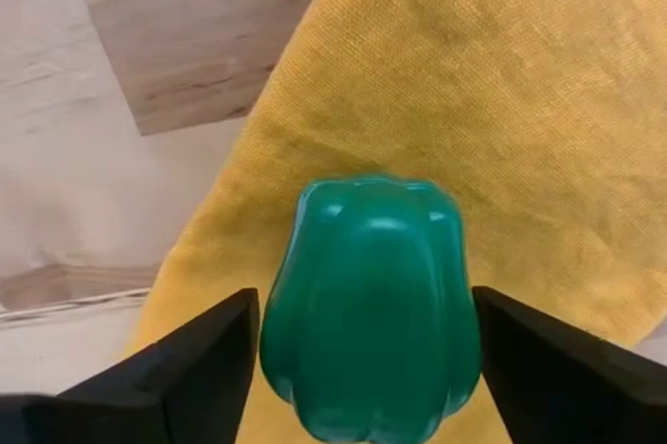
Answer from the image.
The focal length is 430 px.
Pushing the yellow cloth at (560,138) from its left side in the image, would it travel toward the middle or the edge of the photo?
The edge
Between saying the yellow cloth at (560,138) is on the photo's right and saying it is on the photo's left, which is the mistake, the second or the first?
The second
